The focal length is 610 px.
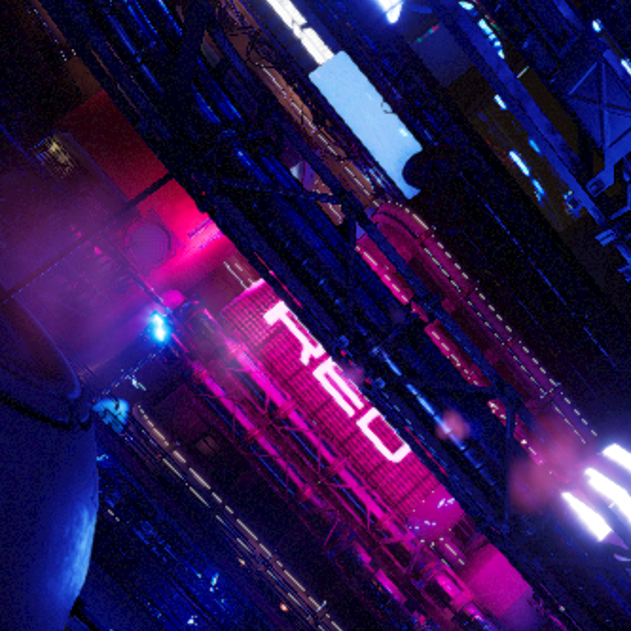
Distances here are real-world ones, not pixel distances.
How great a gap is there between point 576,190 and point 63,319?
48867 mm

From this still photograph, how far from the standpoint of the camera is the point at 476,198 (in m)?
51.9

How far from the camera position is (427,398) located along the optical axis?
12080mm

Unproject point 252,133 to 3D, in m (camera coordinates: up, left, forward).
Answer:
(3.65, 1.16, 13.69)

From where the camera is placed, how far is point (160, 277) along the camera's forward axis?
172ft

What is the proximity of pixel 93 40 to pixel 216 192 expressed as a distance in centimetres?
305

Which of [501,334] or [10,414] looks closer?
[10,414]

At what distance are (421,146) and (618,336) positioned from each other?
77.3ft

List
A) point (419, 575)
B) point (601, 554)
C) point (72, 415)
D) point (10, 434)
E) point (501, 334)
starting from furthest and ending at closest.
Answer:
point (501, 334) → point (419, 575) → point (601, 554) → point (72, 415) → point (10, 434)

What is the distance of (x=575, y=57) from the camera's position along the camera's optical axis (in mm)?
5989

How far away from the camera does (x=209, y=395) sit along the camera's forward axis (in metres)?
39.1

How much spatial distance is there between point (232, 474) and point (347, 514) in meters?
8.53

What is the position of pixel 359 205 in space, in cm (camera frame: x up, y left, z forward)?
(207, -95, 1241)

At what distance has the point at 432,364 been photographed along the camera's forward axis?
13150 millimetres

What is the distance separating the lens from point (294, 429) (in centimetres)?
3929

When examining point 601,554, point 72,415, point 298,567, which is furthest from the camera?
point 298,567

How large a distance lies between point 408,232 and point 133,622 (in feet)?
112

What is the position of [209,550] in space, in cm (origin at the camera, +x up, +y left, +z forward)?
(-1206, 527, 3050)

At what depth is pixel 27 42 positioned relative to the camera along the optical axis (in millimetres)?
49195

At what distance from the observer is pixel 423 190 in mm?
46505

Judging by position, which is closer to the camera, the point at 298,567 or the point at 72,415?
the point at 72,415

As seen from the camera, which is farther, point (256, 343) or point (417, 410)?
point (256, 343)

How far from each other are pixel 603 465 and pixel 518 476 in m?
32.1
